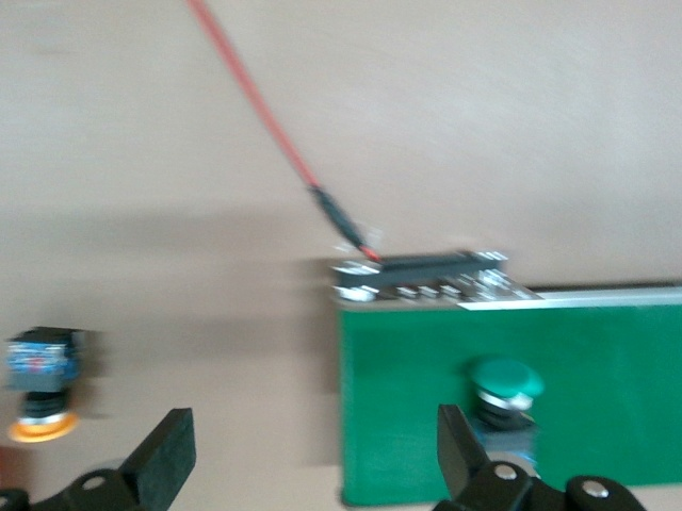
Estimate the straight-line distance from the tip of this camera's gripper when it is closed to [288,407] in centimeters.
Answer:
19.8

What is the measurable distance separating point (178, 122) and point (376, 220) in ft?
0.519

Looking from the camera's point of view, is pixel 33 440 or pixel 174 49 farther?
pixel 33 440

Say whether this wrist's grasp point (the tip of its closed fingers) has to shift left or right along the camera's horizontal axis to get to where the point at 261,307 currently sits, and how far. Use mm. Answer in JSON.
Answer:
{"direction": "left", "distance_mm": 55}

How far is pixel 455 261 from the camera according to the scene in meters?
0.283

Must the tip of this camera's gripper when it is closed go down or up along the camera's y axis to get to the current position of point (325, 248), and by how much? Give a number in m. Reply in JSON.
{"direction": "up", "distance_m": 0.071}

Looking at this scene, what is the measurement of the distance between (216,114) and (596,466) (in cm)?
37.4

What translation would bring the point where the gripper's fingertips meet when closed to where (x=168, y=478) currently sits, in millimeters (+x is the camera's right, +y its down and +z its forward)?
(-44, 6, -37)

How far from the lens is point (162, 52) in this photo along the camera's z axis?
0.276 metres

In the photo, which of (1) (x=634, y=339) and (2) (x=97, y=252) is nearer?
(1) (x=634, y=339)

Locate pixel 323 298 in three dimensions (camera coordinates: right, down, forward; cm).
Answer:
(-1.7, 3.1, 32.7)

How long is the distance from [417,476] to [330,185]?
8.57 inches

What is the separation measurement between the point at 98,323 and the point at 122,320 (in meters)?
0.018

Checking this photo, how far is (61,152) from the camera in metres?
0.286

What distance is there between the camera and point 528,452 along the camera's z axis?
28.4 centimetres

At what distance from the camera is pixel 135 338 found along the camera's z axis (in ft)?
1.061

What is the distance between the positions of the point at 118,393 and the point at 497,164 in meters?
0.351

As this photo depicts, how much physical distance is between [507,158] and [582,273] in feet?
0.387

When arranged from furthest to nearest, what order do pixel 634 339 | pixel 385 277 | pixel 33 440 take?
pixel 33 440, pixel 634 339, pixel 385 277

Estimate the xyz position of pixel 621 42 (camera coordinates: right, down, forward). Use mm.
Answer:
(202, -159, 298)

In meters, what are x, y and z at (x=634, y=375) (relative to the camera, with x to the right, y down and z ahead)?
(0.203, 0.081, 0.286)

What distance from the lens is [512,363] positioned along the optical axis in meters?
0.276

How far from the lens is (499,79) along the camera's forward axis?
0.976 feet

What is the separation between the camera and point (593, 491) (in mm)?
95

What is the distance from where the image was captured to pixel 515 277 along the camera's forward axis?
33.6 centimetres

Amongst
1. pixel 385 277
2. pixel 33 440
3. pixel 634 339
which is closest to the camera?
pixel 385 277

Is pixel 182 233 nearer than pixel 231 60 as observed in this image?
No
